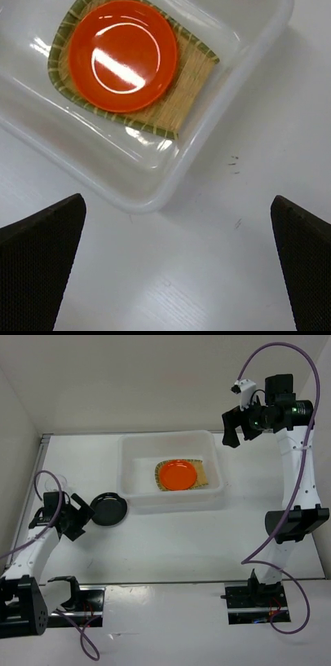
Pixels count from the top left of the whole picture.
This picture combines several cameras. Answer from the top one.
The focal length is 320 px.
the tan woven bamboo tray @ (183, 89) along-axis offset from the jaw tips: 27 centimetres
